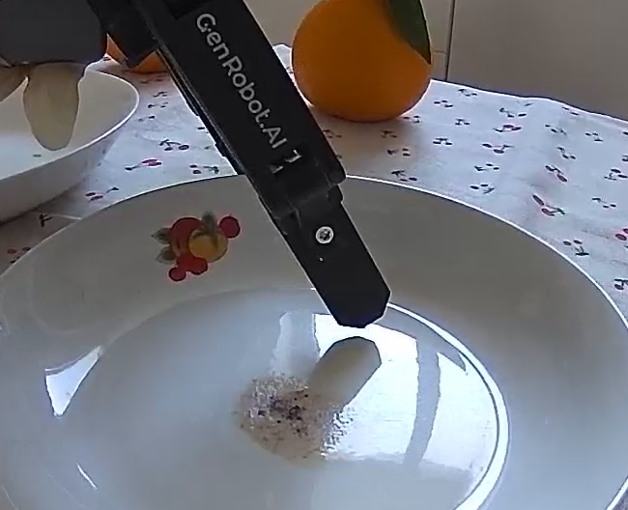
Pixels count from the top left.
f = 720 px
distance from camera to the spot at pixel 383,358? 21.3 cm
distance from camera to the spot at pixel 446,208? 24.2 cm
distance from camera to the spot at pixel 24,202? 27.6 cm
distance from camera to the spot at pixel 158,168? 34.2 cm
distance from camera to the spot at pixel 227,396? 19.5 cm
distance from camera to the spot at pixel 240,356? 21.1 cm
What distance separates the spot at pixel 99,371 from the camera? 20.1 cm
distance from the spot at pixel 158,168 to the spot at pixel 227,396? 17.5 cm
